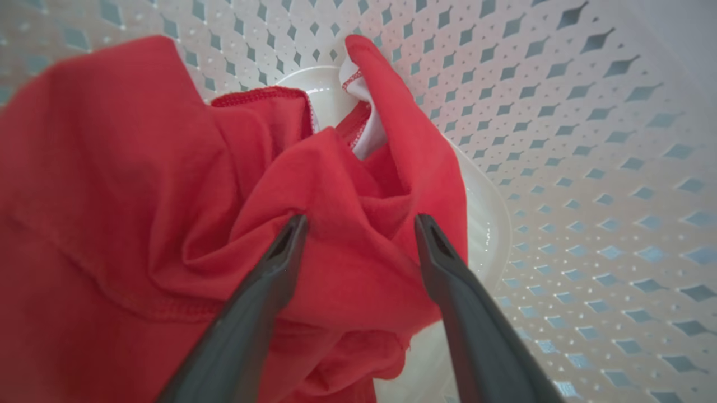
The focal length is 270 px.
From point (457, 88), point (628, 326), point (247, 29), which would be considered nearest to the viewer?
point (628, 326)

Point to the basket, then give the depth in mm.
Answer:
(588, 140), 115 mm

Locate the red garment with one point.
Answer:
(140, 168)

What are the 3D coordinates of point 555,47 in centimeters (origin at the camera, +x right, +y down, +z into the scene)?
(7.6, -6.5, 10.1)

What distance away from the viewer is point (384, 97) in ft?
0.42

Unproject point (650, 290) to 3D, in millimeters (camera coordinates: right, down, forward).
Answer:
(108, 29, 95)

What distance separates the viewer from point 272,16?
0.12 metres

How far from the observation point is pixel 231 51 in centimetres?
11.7

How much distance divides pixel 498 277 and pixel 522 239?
0.03 m

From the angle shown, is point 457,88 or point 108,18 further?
point 457,88

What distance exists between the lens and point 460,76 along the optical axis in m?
0.13

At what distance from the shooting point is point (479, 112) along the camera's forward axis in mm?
141

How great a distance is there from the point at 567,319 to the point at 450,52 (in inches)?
5.26

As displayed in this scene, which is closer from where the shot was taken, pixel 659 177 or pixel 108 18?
pixel 108 18

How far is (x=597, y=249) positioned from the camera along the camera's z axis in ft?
0.39

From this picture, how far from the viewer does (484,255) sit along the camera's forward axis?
0.560ft

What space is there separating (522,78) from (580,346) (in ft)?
0.38

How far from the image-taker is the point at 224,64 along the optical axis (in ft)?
0.39
